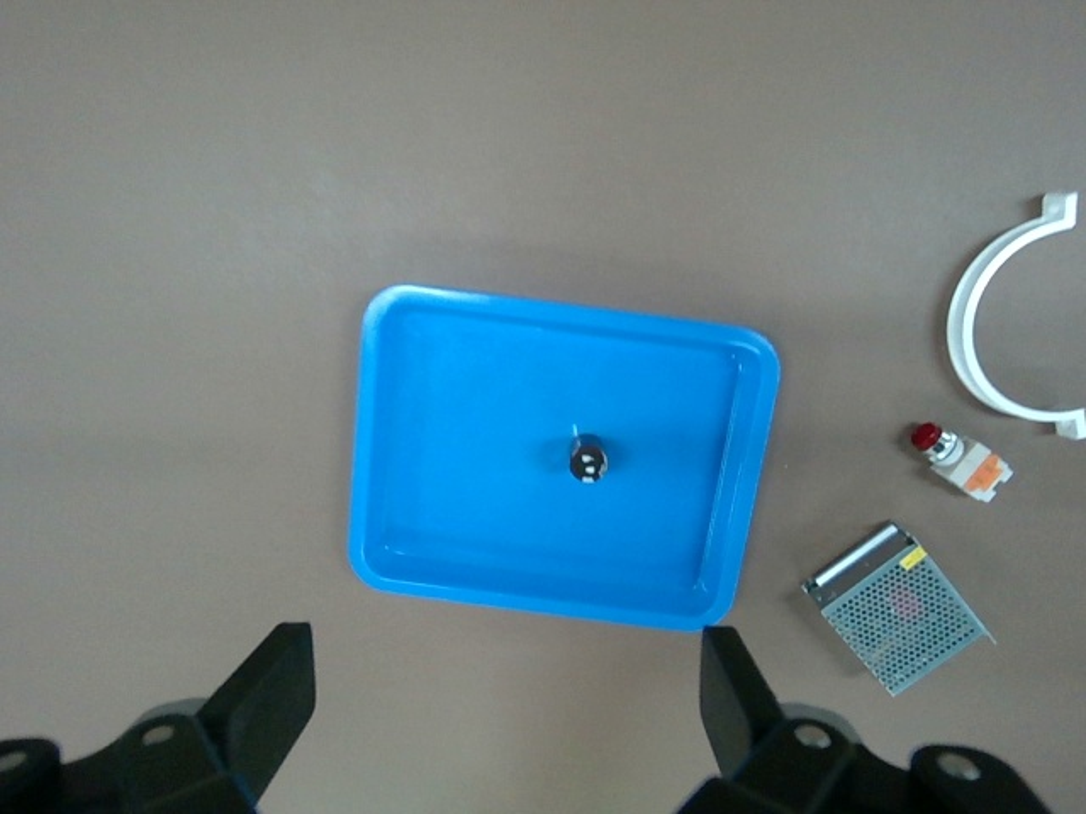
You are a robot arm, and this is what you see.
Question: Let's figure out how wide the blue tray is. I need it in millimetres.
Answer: around 331 millimeters

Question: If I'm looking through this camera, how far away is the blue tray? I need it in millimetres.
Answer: around 559 millimeters

